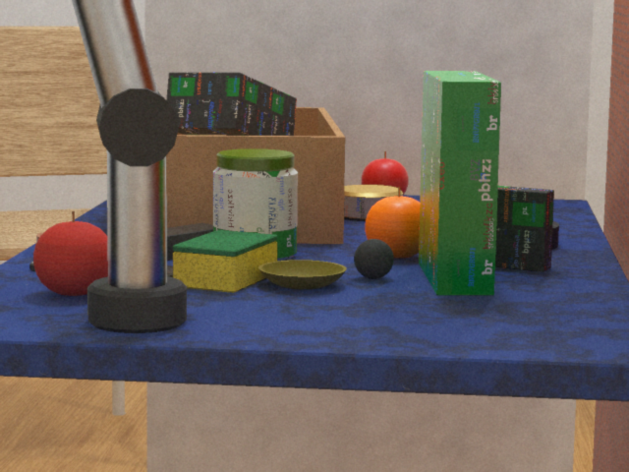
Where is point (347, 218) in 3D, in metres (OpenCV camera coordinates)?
(0.041, -0.021, 1.882)

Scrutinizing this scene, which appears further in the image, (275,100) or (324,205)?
(275,100)

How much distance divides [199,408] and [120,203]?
1.14m

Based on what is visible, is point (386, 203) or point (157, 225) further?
point (386, 203)

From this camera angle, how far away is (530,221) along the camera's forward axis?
156.6 centimetres

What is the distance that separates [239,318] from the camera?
134.1 cm

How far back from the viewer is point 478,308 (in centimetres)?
139.4

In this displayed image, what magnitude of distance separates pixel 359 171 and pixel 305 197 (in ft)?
1.94

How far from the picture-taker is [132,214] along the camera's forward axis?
1275mm

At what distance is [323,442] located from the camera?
236.5 centimetres

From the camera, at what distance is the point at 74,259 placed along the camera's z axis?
1.39 metres

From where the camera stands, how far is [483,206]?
1.43m

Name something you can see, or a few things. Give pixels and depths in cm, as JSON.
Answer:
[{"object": "ball", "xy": [373, 259], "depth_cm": 149.9}]

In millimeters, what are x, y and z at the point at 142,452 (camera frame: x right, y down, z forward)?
(-349, 442, 3118)

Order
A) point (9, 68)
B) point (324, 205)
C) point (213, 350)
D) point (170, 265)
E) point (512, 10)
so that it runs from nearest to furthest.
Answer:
1. point (213, 350)
2. point (170, 265)
3. point (324, 205)
4. point (512, 10)
5. point (9, 68)

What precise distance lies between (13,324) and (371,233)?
0.45m

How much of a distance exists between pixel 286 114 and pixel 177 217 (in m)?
0.27

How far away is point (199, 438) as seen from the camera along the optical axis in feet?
7.82
